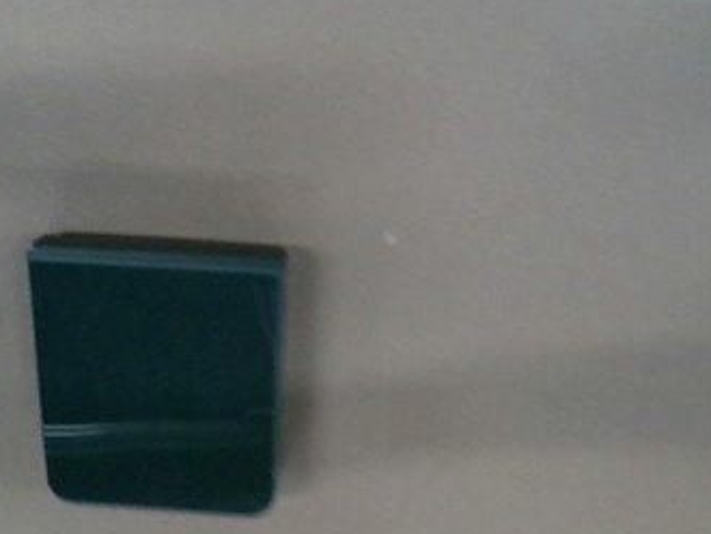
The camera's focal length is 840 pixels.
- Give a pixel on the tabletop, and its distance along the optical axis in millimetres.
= column 668, row 110, 225 mm
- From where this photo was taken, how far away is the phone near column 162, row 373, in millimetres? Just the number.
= 235
